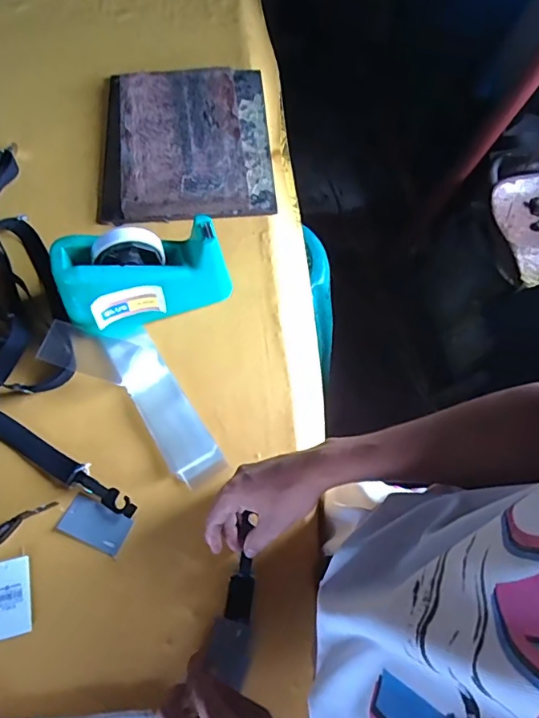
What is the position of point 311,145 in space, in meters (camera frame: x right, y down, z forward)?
(0.141, -0.717, 1.661)

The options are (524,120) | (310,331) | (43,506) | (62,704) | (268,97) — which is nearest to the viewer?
(62,704)

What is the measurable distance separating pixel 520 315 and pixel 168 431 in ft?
2.880

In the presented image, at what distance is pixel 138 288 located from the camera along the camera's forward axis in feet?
1.885

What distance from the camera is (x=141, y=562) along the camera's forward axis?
51.8 cm

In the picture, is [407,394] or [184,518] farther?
[407,394]

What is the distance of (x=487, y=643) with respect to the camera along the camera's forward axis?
0.222 meters

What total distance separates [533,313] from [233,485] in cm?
89.5

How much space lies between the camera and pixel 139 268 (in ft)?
1.863

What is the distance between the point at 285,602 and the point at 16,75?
2.967 ft

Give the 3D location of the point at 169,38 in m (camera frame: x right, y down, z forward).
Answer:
(-0.172, -0.552, 0.851)

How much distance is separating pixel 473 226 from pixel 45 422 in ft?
3.678

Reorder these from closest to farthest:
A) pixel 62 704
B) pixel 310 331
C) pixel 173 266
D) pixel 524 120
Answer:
1. pixel 62 704
2. pixel 173 266
3. pixel 310 331
4. pixel 524 120

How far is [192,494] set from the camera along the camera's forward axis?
21.59 inches

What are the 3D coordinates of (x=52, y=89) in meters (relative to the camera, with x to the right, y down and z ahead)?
(-0.359, -0.447, 0.820)

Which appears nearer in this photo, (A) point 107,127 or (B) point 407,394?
(A) point 107,127

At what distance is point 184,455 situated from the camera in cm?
55.9

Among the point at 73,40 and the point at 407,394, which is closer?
the point at 73,40

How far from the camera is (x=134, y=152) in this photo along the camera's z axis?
71.6cm

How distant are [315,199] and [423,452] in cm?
142.9

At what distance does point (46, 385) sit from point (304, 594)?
0.373 m

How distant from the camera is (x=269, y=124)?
0.793 metres

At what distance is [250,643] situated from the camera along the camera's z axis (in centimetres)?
48.7
